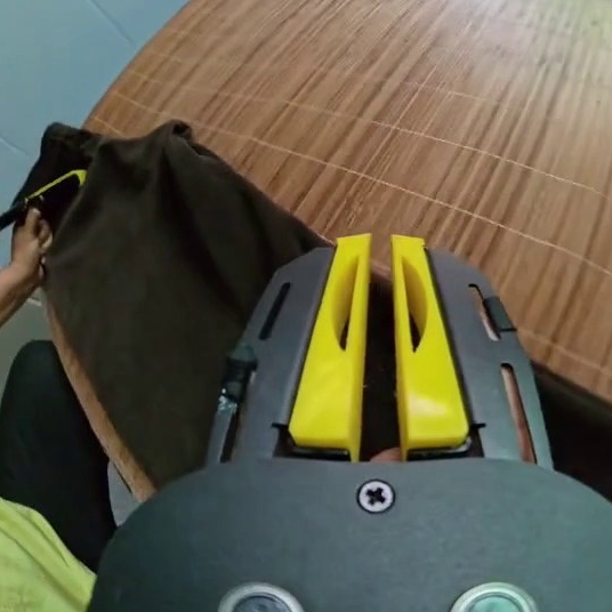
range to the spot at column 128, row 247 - 0.363 m.
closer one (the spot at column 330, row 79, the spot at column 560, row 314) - The spot at column 560, row 314.
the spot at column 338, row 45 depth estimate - 0.319 m.
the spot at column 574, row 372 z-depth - 0.163 m.
